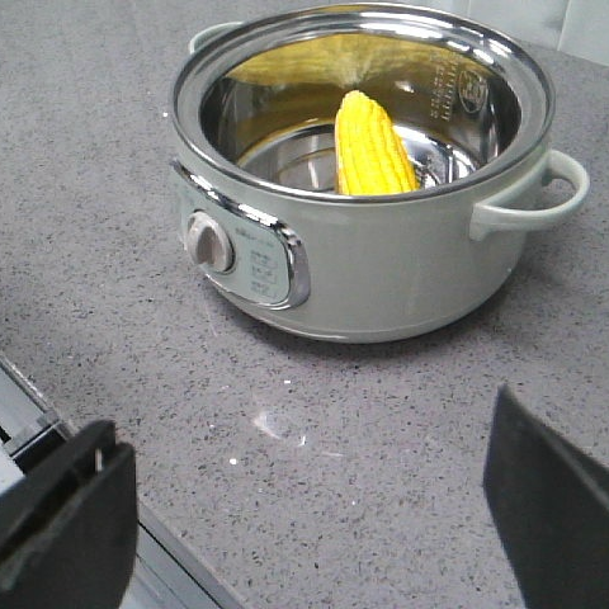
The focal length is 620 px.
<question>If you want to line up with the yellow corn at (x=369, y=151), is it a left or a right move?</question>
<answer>right</answer>
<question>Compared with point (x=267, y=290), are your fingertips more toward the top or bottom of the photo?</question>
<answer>bottom</answer>
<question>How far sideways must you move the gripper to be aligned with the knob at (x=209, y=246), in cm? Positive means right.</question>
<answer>-5.5</answer>
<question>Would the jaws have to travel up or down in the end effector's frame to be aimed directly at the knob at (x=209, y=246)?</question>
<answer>down</answer>
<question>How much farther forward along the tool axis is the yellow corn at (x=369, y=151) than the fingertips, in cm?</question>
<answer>32.5</answer>
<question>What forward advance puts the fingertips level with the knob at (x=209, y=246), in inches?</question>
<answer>10.2</answer>
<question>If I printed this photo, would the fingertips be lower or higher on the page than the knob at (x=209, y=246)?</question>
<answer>lower</answer>
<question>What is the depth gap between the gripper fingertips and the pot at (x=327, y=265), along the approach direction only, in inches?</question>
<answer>9.1</answer>
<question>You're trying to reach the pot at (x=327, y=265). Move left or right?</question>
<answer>right</answer>
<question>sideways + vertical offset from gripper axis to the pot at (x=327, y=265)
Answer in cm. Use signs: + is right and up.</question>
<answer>[1.4, -3.8]</answer>
